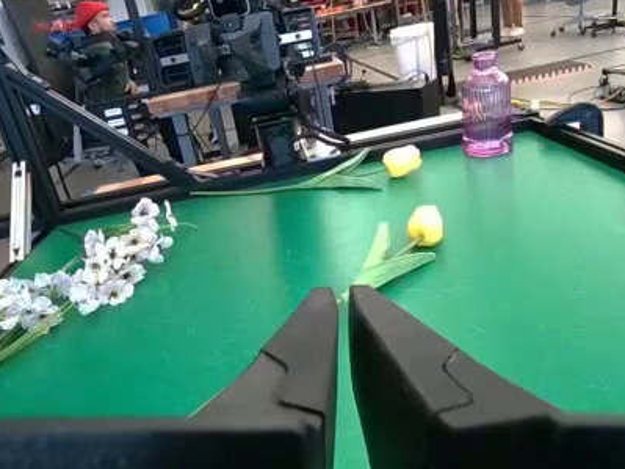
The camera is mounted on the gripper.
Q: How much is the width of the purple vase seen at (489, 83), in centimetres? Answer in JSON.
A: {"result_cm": 5.8}
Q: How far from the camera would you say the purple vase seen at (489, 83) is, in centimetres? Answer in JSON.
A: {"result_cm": 62.9}
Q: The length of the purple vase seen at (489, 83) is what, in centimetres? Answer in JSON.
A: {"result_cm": 13.0}
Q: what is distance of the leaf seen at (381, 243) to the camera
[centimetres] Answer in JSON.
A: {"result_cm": 49.2}
